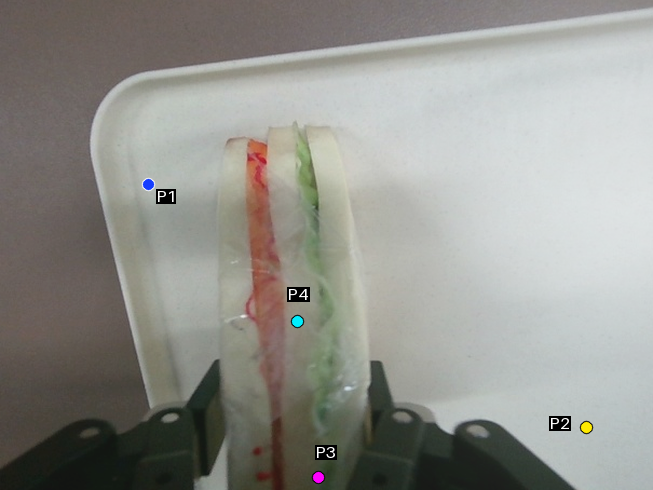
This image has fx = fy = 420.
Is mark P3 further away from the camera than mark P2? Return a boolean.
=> false
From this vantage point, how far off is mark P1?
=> 19.4 centimetres
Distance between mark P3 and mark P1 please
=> 14.6 centimetres
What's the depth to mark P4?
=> 12.5 centimetres
